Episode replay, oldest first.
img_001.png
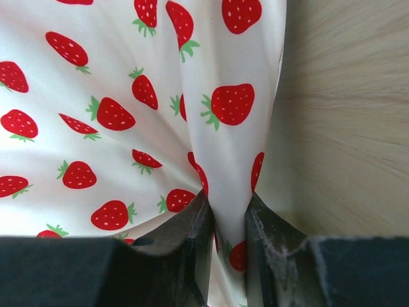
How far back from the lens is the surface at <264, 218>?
9.4 centimeters
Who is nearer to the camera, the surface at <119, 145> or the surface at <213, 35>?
The surface at <213, 35>
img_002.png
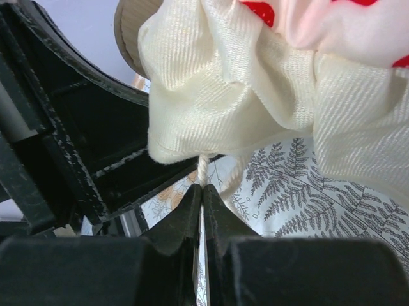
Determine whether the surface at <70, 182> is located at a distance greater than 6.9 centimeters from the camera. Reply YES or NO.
YES
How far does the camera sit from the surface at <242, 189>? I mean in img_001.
11.5 centimeters
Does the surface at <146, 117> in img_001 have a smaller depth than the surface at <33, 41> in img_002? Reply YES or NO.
NO
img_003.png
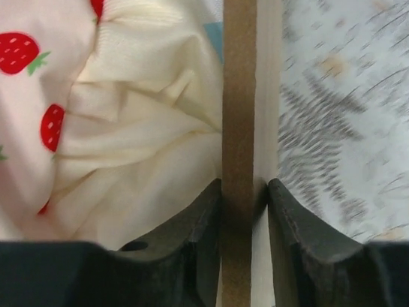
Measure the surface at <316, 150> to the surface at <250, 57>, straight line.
13.0 centimeters
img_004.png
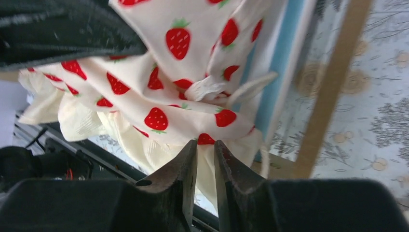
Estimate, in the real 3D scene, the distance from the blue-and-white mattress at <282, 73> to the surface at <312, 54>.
11.5 centimeters
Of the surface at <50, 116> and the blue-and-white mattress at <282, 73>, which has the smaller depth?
The blue-and-white mattress at <282, 73>
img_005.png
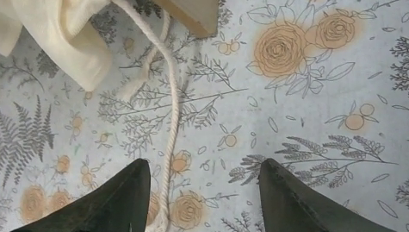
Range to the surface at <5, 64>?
45.9 centimeters
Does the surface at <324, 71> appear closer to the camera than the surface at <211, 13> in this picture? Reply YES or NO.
YES
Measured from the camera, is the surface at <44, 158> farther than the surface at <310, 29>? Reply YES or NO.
YES
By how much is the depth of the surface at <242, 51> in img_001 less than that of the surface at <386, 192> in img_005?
11.4 centimeters
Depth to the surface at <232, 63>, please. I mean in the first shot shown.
10.9 centimeters
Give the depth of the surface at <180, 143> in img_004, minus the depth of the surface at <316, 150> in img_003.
-6.1 centimeters
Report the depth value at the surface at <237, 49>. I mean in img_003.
11.4 centimeters
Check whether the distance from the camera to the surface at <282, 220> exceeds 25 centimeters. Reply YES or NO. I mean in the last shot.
NO
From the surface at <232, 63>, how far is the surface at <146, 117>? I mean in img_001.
7.6 centimeters
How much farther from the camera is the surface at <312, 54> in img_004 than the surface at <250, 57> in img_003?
15.1 centimeters
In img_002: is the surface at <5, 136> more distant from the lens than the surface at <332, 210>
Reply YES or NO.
NO
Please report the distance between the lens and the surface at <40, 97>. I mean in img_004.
27.6 centimeters
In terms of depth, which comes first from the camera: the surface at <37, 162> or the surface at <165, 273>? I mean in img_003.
The surface at <165, 273>
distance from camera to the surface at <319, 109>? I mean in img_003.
21.6 centimeters
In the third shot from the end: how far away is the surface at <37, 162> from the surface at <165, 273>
19.8 centimeters
